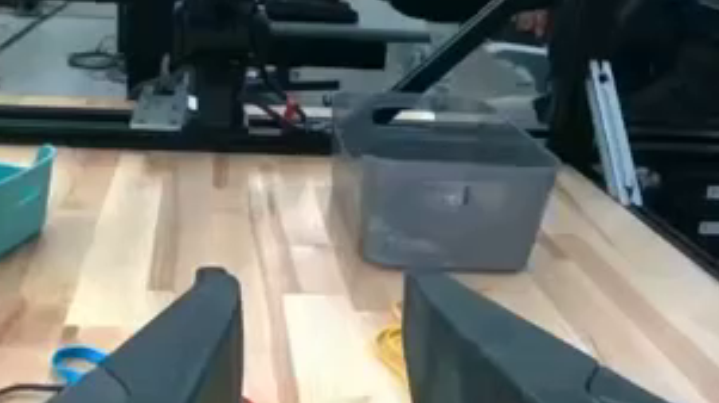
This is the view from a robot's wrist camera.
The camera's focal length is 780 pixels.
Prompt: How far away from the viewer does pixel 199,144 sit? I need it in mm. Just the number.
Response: 750

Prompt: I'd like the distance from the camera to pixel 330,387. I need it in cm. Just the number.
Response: 41.4

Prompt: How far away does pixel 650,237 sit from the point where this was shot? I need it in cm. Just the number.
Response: 65.8

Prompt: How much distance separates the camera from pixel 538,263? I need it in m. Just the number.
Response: 0.590

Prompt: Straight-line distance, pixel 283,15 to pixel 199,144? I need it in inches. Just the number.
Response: 16.7

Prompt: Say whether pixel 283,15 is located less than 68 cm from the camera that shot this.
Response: No.

